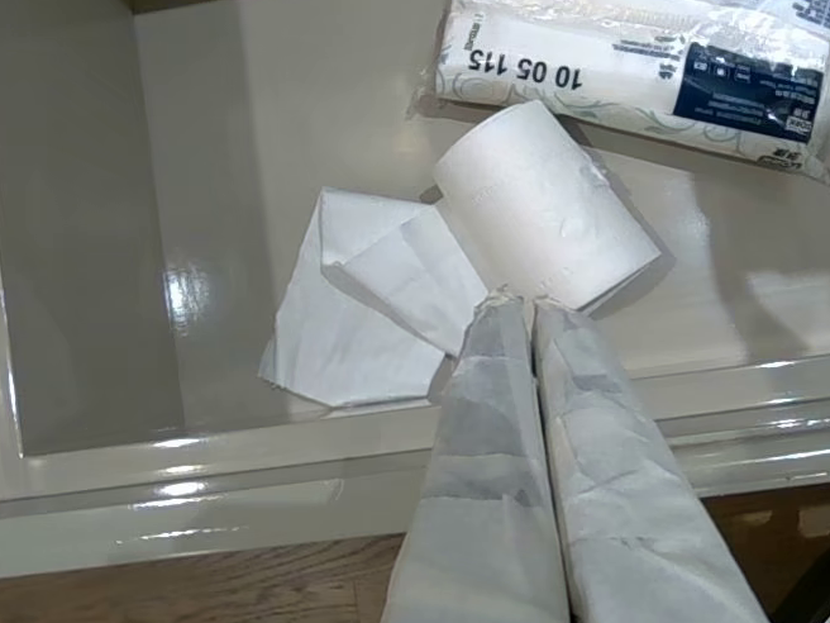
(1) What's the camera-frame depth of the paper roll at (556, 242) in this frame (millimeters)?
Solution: 390 millimeters
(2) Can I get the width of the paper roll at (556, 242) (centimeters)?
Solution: 10.1 centimeters
